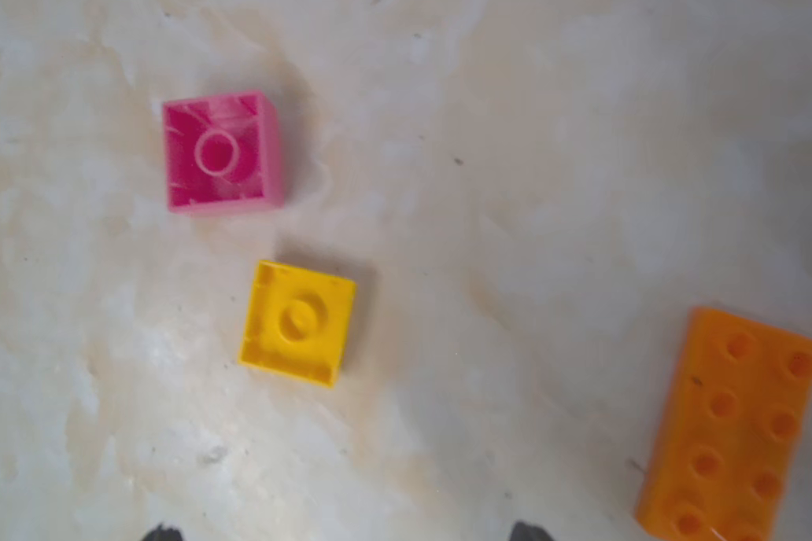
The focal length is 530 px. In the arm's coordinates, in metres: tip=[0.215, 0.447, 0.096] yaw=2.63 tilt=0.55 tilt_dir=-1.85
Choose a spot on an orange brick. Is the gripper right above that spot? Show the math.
Orange brick: at (734, 411)
Spot straight below the gripper: (385, 423)
Error right in the image ≈ 0.099 m
Error up in the image ≈ 0.010 m
Image right, in the arm's axes = (cos(yaw), sin(yaw)) = (cos(2.63), sin(2.63)) = (-0.872, 0.490)
Image up, in the arm's axes = (-sin(yaw), cos(yaw)) = (-0.490, -0.872)
Move = error right × image right + error up × image up = 0.099 × (-0.872, 0.490) + 0.010 × (-0.490, -0.872) = (-0.091, 0.040) m
Target = tip + move = (0.215, 0.447) + (-0.091, 0.040) = (0.124, 0.487) m
Distance to move = √((-0.091)² + 0.040²) = 0.099 m
Lined up (within 0.02 m)? 0.099 ≥ 0.02, so no
